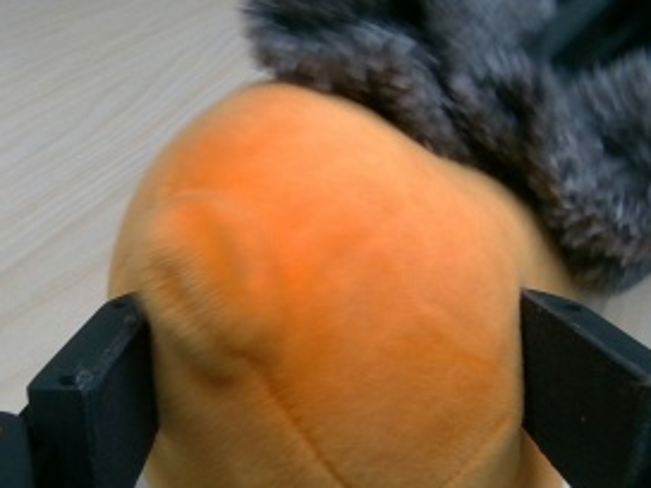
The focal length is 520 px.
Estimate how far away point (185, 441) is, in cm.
8.6
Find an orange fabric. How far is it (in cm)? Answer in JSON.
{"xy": [329, 257], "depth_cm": 7.8}
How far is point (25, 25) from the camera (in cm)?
42.2
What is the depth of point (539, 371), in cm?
8.6
